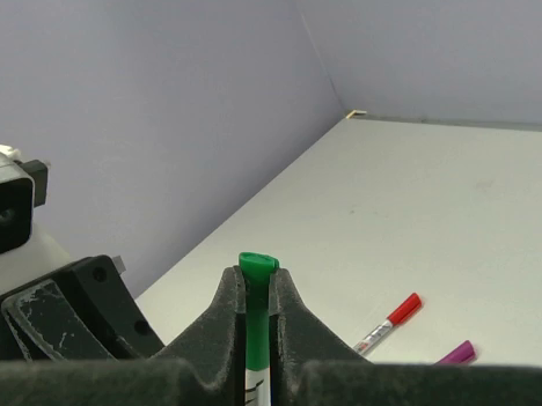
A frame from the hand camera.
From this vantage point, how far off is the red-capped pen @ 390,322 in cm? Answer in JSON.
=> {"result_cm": 46.0}
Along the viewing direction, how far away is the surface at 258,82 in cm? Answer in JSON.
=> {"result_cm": 82.0}
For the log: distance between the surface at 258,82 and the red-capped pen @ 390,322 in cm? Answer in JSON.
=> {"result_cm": 51.2}
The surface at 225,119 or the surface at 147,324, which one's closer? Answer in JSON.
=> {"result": "surface at 147,324"}
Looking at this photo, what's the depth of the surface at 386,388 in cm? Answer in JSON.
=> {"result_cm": 3.3}
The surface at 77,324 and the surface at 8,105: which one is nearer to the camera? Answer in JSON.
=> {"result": "surface at 77,324"}
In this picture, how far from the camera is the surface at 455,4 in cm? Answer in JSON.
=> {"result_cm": 62.0}
